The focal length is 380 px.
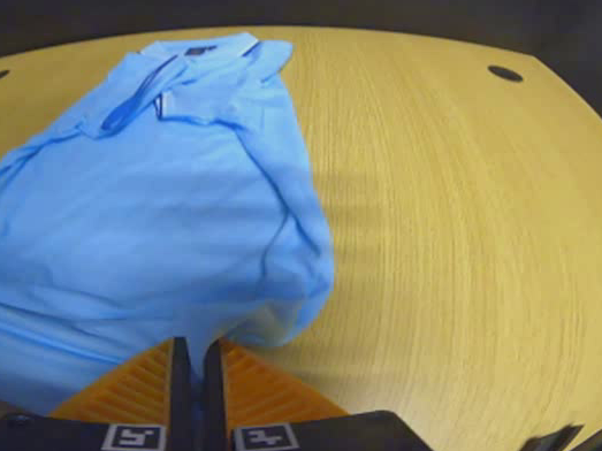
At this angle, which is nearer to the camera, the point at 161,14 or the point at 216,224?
the point at 216,224

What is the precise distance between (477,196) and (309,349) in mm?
205

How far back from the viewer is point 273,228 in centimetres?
26.7

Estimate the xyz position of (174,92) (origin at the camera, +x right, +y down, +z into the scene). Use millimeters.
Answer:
(-138, -173, 374)

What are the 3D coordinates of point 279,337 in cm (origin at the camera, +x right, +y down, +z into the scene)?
(-1.0, 7.5, 20.9)

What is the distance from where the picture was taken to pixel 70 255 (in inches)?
9.24

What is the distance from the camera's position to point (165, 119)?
0.34 m

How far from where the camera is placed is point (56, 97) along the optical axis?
0.40m

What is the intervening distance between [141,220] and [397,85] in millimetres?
346

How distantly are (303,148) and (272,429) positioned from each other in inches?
10.94

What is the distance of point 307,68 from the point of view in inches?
17.12

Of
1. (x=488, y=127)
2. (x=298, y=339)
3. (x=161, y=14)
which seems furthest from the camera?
(x=161, y=14)

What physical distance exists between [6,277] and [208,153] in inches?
8.36

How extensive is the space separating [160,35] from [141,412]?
2.159 ft

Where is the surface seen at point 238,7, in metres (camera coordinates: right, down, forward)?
(-0.077, -0.406, 0.503)

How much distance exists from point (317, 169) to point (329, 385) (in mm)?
196

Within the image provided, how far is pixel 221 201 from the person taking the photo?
0.919ft

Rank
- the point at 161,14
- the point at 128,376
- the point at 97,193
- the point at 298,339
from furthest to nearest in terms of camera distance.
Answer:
the point at 161,14 → the point at 97,193 → the point at 298,339 → the point at 128,376

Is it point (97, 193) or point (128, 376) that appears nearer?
point (128, 376)

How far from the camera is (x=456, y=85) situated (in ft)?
1.41

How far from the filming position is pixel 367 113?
37.2 centimetres

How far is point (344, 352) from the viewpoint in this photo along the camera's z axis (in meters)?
0.21

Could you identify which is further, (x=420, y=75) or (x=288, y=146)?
(x=420, y=75)
